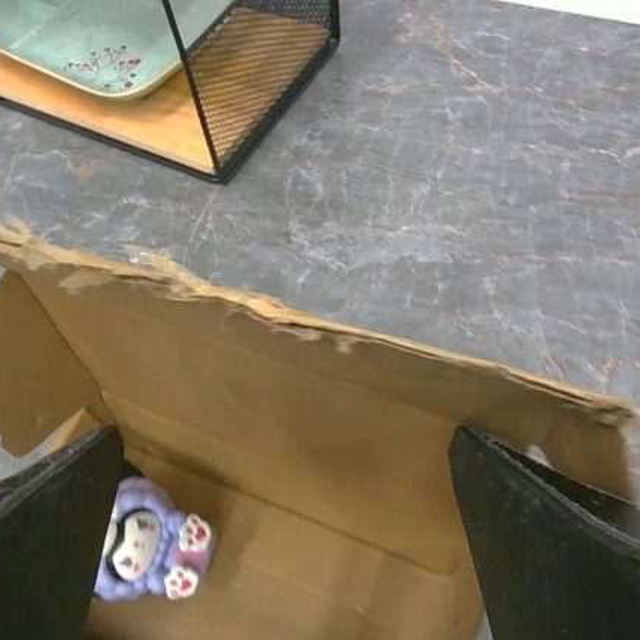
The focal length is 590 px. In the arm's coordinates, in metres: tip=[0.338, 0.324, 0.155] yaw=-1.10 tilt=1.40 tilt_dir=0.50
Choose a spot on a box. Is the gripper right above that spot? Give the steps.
Box: at (303, 582)
Going straight down, the gripper lands at: (326, 557)
Error right in the picture ≈ -0.011 m
Error up in the picture ≈ -0.010 m
Picture right, in the arm's axes = (cos(yaw), sin(yaw)) = (cos(-1.10), sin(-1.10)) = (0.454, -0.891)
Picture up, in the arm's axes = (-sin(yaw), cos(yaw)) = (0.891, 0.454)
Move = error right · picture right + error up · picture up = -0.011 · (0.454, -0.891) + (-0.010) · (0.891, 0.454) = (-0.014, 0.005) m
Goal = tip + move = (0.338, 0.324) + (-0.014, 0.005) = (0.324, 0.329) m
Length of the move = √((-0.014)² + 0.005²) = 0.015 m
Lined up (within 0.02 m)? 0.015 < 0.02, so yes
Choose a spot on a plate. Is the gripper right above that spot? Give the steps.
Plate: at (111, 48)
Going straight down, the gripper lands at: (326, 557)
Error right in the picture ≈ -0.146 m
Error up in the picture ≈ 0.362 m
Picture right, in the arm's axes = (cos(yaw), sin(yaw)) = (cos(-1.10), sin(-1.10)) = (0.454, -0.891)
Picture up, in the arm's axes = (-sin(yaw), cos(yaw)) = (0.891, 0.454)
Move = error right · picture right + error up · picture up = -0.146 · (0.454, -0.891) + 0.362 · (0.891, 0.454) = (0.256, 0.294) m
Goal = tip + move = (0.338, 0.324) + (0.256, 0.294) = (0.594, 0.618) m
Length of the move = √(0.256² + 0.294²) = 0.390 m
Lined up (within 0.02 m)? 0.390 ≥ 0.02, so no
